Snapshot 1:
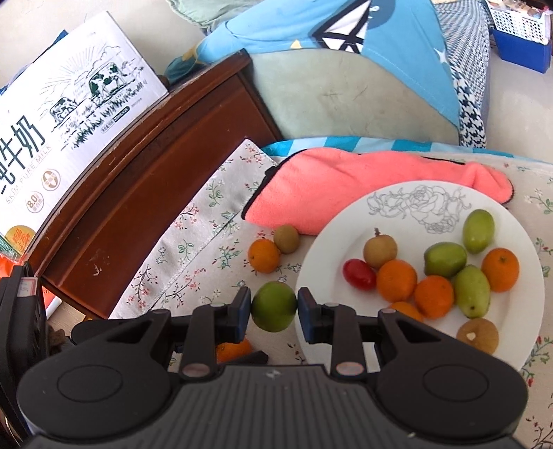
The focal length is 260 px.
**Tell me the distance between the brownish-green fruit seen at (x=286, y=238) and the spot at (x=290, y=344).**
103 mm

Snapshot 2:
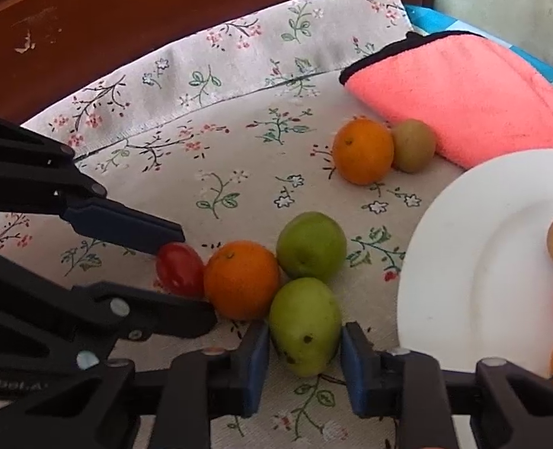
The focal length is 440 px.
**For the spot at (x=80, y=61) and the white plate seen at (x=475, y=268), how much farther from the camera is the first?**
116 mm

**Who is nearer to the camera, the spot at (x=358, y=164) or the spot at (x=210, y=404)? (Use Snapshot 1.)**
the spot at (x=210, y=404)

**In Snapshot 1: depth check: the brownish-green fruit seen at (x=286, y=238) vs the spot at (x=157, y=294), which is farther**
the spot at (x=157, y=294)

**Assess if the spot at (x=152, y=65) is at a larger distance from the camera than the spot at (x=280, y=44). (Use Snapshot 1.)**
yes

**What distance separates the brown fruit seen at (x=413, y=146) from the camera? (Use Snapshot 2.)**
221 mm

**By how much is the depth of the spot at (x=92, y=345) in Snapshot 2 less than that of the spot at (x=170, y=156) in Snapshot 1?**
219 mm

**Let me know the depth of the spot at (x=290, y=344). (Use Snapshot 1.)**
199 mm

